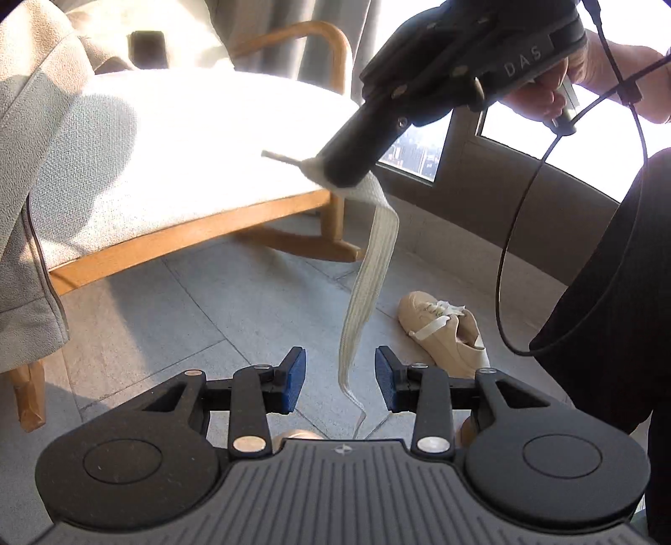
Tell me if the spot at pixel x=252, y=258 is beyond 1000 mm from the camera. Nope.
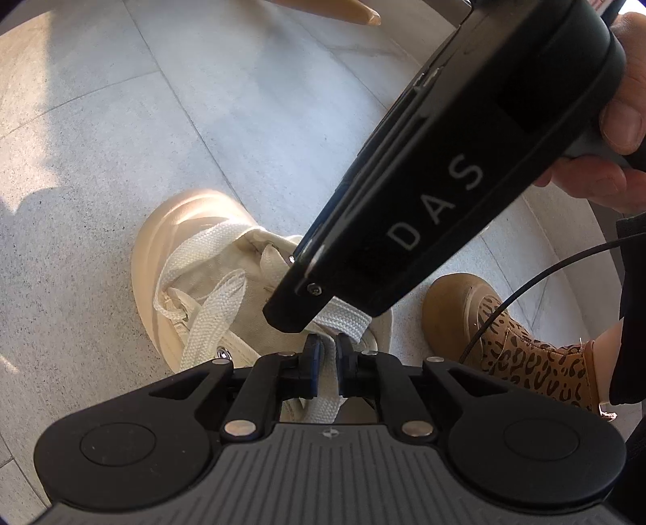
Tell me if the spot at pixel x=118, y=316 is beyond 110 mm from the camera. Yep.
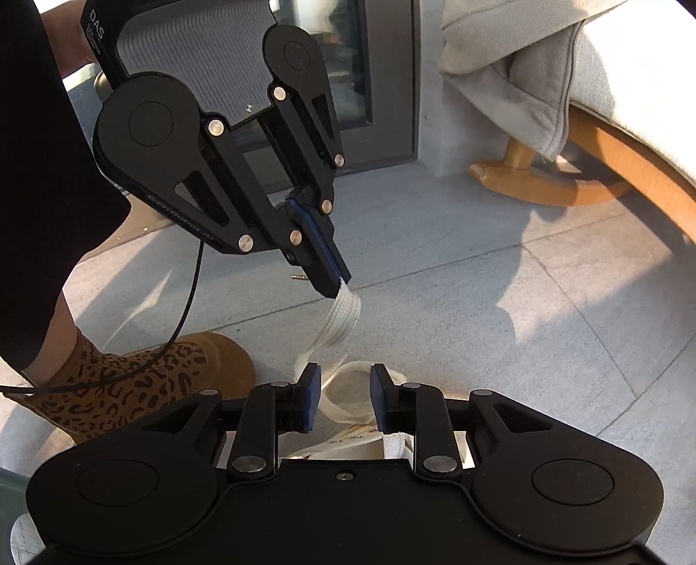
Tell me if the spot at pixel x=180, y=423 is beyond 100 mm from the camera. Nope.
